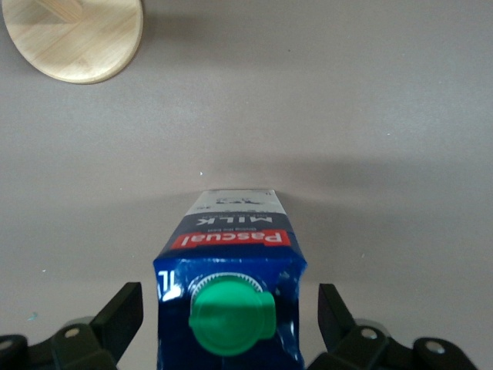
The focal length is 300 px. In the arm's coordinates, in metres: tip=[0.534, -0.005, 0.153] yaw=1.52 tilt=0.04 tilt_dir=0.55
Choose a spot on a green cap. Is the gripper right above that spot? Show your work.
Green cap: at (233, 315)
Where the gripper would land: (230, 301)
Gap right in the image ≈ 0.003 m
Gap up in the image ≈ 0.015 m (measured parallel to the ground, though from here the point appears below the landing spot)
Image right, in the arm's axes = (cos(yaw), sin(yaw)) = (cos(1.52), sin(1.52)) = (0.051, 0.999)
Image up, in the arm's axes = (-sin(yaw), cos(yaw)) = (-0.999, 0.051)
Move = gap right × image right + gap up × image up = 0.003 × (0.051, 0.999) + 0.015 × (-0.999, 0.051) = (-0.015, 0.004) m
Goal = tip + move = (0.534, -0.005) + (-0.015, 0.004) = (0.519, -0.001) m
Distance to move = √((-0.015)² + 0.004²) = 0.016 m
Lined up (within 0.02 m)? 0.016 < 0.02, so yes
